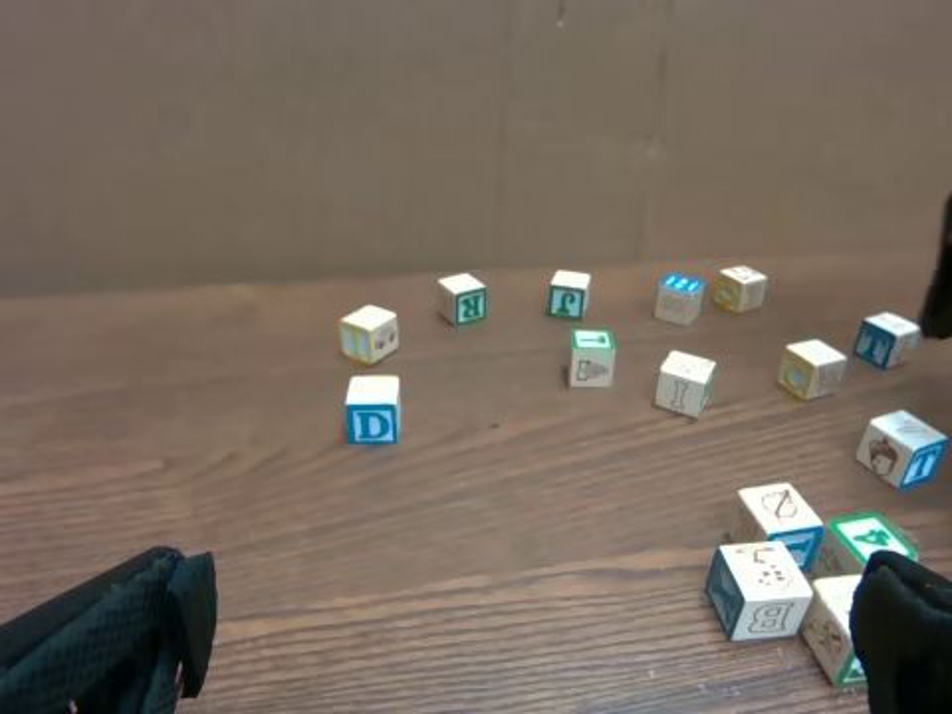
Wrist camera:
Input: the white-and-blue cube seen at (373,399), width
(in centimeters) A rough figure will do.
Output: Around 3 cm across.
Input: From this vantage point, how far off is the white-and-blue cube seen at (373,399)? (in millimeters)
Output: Roughly 378 mm from the viewpoint.
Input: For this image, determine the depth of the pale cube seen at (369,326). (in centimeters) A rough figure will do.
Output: I'd estimate 46 cm.
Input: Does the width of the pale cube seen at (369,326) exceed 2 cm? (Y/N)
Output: Y
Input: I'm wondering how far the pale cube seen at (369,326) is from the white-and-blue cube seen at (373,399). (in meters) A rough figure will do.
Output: I get 0.09 m.
